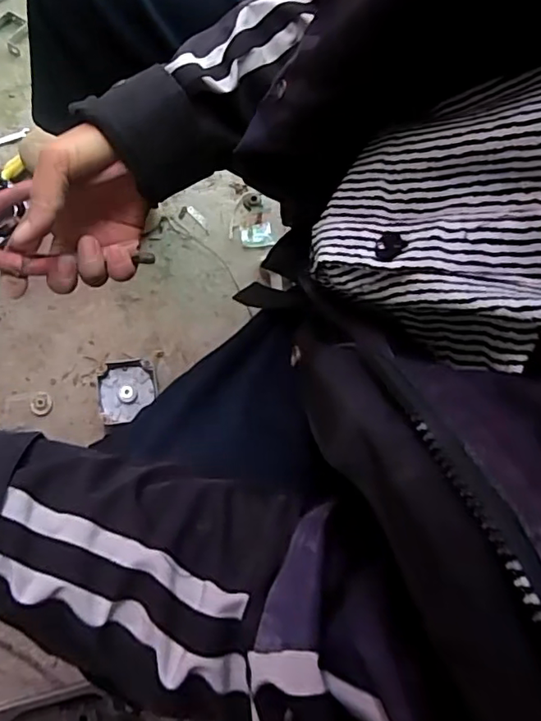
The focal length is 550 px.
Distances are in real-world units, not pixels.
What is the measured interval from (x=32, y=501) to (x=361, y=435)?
7.07 inches

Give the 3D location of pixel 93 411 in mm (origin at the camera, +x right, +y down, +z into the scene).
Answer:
(-253, 65, 780)

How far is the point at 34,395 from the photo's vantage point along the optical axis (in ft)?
2.49

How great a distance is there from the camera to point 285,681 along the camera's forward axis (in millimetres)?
259

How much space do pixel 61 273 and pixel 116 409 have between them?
45.5 cm

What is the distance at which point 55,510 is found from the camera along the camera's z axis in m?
0.30

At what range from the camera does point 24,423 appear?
759mm

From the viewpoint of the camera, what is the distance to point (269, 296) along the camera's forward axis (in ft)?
1.67

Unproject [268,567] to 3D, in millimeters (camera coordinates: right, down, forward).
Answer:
(-8, 86, 297)

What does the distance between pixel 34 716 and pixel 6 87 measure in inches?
32.84

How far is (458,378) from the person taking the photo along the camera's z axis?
217mm

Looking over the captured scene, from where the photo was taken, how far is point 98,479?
12.38 inches

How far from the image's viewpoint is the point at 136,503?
0.31 metres

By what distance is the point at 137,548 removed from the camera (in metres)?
0.29

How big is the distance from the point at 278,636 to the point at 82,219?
0.25 metres

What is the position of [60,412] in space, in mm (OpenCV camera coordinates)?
(-297, 69, 768)
